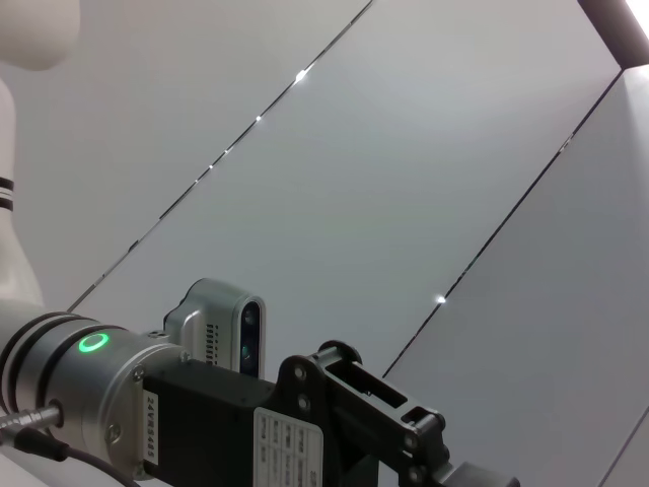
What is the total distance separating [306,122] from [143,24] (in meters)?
0.23

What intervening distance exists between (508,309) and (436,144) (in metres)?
0.27

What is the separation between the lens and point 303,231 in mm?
844

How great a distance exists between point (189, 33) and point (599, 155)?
63.4cm

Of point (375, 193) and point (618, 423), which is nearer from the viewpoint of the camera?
point (618, 423)

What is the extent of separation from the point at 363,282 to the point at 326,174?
6.56 inches

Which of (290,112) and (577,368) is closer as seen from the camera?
(577,368)

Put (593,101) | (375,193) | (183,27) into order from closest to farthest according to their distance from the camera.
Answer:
(183,27), (375,193), (593,101)

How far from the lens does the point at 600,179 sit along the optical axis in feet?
3.00

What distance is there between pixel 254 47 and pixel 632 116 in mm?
604

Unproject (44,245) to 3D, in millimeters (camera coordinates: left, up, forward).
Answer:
(329, 0, 709)

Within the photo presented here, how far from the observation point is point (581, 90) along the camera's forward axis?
3.376 ft

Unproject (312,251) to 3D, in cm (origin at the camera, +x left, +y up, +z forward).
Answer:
(2.6, -0.9, 85.2)

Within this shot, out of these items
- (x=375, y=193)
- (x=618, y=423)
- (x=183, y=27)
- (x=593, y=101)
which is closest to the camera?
(x=618, y=423)

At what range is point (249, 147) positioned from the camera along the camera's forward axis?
0.80 metres

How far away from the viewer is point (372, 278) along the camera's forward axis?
0.89 metres

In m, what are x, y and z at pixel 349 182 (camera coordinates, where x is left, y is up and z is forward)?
(-0.025, 0.089, 0.867)

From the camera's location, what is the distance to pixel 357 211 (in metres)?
0.88

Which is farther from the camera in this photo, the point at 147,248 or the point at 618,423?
the point at 147,248

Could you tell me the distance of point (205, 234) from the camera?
0.79 m

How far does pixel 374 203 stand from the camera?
0.89 meters

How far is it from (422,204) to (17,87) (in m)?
0.55

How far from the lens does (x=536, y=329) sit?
2.559ft
